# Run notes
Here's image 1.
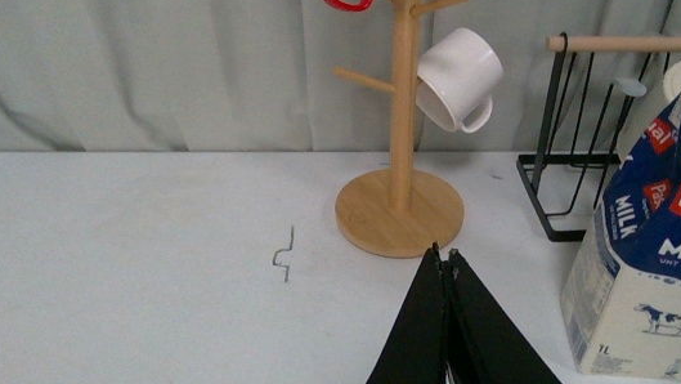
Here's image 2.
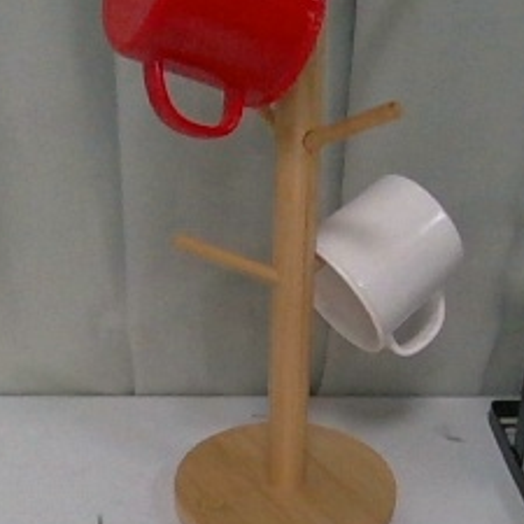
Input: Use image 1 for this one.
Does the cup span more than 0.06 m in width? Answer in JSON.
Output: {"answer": true}
